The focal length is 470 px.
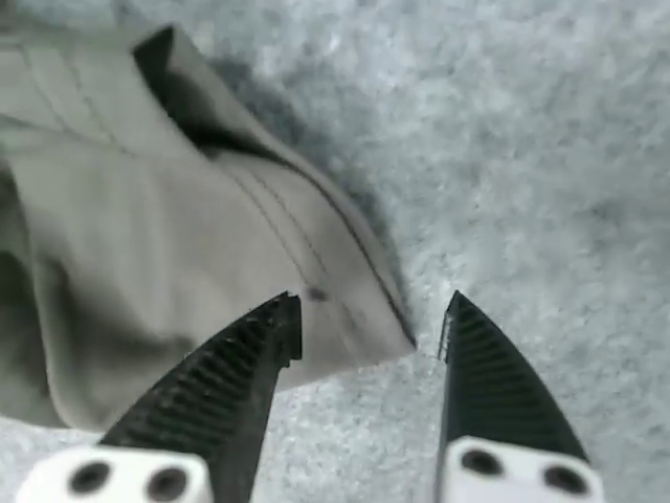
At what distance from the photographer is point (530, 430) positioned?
79 millimetres

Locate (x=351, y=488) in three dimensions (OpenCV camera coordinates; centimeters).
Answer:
(0.8, 8.9, 17.4)

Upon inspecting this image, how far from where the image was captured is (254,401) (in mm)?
100

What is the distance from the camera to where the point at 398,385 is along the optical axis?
15.3 cm

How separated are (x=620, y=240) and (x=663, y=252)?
0.041 feet

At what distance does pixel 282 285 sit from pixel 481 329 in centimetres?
5.4

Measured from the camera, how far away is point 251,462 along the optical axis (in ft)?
0.32

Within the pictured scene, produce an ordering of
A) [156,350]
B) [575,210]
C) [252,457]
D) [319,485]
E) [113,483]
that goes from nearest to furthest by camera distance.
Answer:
[113,483] → [252,457] → [575,210] → [156,350] → [319,485]

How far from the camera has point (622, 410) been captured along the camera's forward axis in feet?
0.50

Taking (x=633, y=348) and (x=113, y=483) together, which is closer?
(x=113, y=483)

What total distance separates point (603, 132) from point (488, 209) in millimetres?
30

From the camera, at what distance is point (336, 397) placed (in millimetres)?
156

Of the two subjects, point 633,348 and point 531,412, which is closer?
point 531,412

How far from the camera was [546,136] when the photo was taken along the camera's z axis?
0.357 feet

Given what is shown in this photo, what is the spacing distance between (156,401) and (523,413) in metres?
0.07

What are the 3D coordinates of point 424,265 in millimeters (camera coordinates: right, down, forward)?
(26, 6, 130)

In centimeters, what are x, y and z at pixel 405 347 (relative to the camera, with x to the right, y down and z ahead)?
(2.3, 3.0, 13.9)

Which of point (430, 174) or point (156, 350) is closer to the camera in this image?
point (430, 174)

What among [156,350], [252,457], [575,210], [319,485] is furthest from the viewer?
[319,485]

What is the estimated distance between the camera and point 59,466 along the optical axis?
0.07 meters

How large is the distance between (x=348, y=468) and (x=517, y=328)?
8.0cm

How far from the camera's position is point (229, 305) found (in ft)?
0.44

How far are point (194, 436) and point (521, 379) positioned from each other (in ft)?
0.20
